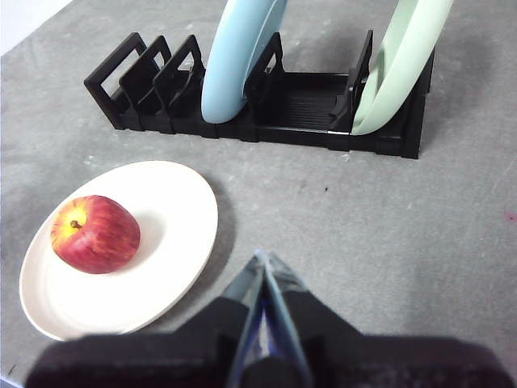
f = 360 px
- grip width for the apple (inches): 3
